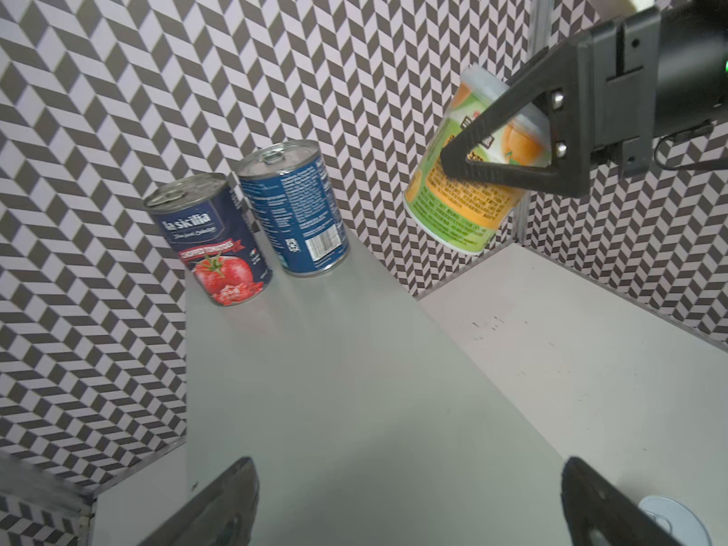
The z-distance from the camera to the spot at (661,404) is 45.9 cm.
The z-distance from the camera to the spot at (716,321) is 54.9 cm.
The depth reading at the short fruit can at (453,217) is 21.0 cm.
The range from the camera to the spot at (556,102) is 14.9 cm.
